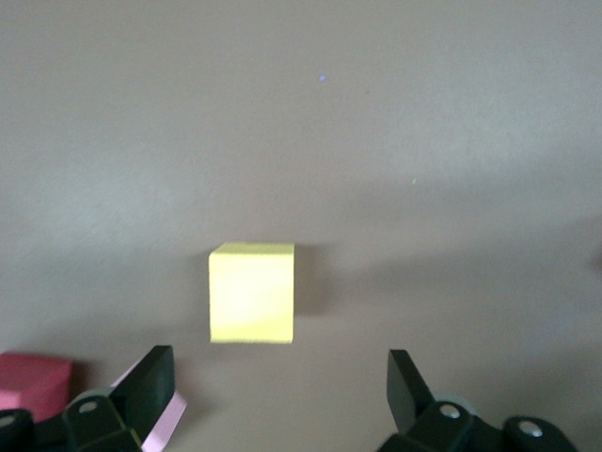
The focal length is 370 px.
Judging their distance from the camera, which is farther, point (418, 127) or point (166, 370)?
point (418, 127)

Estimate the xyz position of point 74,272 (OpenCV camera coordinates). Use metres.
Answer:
(-0.201, 0.037, 0.318)

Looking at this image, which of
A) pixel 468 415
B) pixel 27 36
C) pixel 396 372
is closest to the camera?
pixel 468 415

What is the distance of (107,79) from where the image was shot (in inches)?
11.92

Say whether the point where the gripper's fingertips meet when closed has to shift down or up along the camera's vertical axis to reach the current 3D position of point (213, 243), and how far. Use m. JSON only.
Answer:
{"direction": "up", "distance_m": 0.051}

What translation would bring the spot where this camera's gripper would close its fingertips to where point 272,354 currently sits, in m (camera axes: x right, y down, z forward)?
(-0.018, 0.050, 0.163)

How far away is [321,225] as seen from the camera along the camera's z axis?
0.32 meters

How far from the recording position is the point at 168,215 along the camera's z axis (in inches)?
12.38

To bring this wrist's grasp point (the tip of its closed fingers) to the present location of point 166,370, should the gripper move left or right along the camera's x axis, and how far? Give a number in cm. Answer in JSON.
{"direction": "left", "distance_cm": 4.4}

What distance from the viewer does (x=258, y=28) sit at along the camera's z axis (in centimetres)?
30.1

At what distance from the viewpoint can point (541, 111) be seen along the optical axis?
312mm

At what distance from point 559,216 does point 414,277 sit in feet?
0.46

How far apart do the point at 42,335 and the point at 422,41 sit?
419mm

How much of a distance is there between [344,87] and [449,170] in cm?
11.5

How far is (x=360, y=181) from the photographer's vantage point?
31.5 centimetres

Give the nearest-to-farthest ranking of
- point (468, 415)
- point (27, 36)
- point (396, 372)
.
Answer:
point (468, 415) < point (396, 372) < point (27, 36)

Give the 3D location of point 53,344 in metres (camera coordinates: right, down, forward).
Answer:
(-0.225, 0.102, 0.324)

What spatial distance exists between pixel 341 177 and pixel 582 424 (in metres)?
0.32

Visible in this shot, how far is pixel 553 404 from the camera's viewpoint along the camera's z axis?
335mm

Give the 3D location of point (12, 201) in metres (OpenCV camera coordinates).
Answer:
(-0.251, -0.024, 0.311)

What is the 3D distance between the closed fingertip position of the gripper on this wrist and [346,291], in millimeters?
166

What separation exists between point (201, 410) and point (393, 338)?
186 mm

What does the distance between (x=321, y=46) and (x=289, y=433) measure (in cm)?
34.3

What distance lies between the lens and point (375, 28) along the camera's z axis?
0.30 m

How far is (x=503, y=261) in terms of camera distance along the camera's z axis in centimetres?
32.3

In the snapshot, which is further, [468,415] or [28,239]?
[28,239]

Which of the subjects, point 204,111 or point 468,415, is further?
point 204,111
